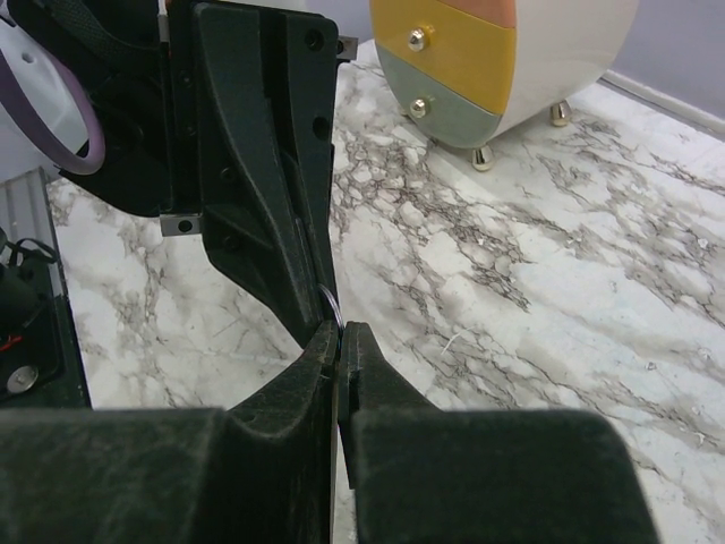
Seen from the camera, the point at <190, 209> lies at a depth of 202 millimeters.
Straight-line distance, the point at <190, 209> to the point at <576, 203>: 406 millimeters.
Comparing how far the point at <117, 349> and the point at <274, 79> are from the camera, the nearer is the point at <274, 79>.
